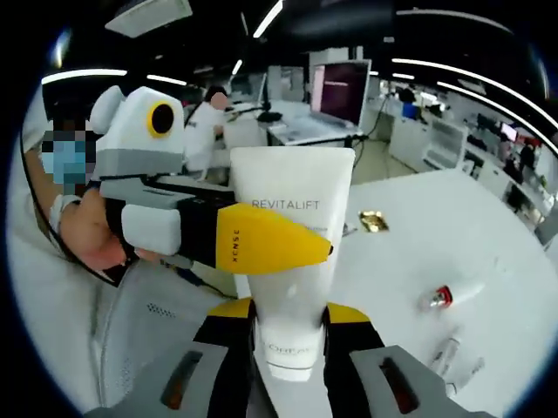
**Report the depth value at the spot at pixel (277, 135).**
About 501 millimeters

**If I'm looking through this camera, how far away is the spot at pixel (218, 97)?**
About 1218 millimeters

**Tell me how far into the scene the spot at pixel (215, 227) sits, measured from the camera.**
About 64 millimeters

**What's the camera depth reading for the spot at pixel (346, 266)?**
About 304 millimeters

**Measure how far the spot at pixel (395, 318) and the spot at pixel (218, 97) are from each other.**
About 1718 millimeters

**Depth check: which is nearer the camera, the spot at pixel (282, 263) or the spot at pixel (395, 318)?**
The spot at pixel (282, 263)

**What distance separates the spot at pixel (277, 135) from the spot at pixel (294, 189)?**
About 481 millimeters

